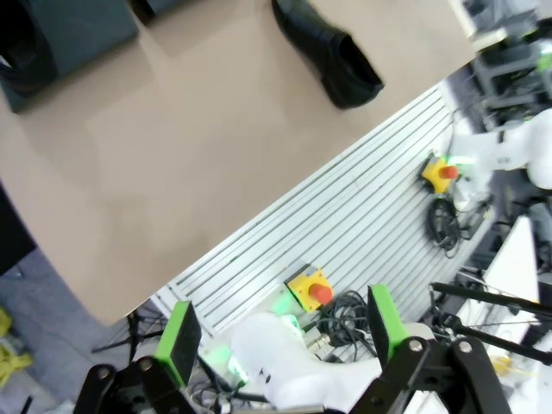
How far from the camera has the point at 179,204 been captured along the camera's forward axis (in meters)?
0.459

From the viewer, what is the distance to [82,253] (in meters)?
0.401

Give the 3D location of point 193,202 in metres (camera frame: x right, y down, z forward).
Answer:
(-0.131, -0.014, 0.467)

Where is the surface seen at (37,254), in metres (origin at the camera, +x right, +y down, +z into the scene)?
(-1.049, 0.183, 1.062)

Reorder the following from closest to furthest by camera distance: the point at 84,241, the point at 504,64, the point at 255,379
the point at 84,241, the point at 255,379, the point at 504,64

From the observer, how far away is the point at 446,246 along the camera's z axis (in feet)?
2.800

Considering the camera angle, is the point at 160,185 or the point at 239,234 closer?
the point at 160,185

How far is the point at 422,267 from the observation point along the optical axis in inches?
34.25

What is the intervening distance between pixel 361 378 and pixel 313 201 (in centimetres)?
41.1

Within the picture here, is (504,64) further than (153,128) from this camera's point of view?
Yes

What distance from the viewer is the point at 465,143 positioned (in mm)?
820

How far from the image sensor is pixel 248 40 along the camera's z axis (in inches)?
19.12

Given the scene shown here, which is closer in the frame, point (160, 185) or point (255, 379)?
point (160, 185)

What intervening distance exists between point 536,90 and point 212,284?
2.599 m

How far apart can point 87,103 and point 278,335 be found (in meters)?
0.521

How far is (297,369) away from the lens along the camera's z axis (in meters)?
0.457

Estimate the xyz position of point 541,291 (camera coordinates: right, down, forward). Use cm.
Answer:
(154.9, 47.0, 134.7)

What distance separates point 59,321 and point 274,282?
1.111m

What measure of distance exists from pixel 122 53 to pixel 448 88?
0.964 meters

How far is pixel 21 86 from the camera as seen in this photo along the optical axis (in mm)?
278

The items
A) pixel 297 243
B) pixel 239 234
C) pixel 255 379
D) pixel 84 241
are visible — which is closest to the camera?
pixel 84 241

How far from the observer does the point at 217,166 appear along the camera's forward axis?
1.572 ft

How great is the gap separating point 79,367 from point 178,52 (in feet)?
4.718
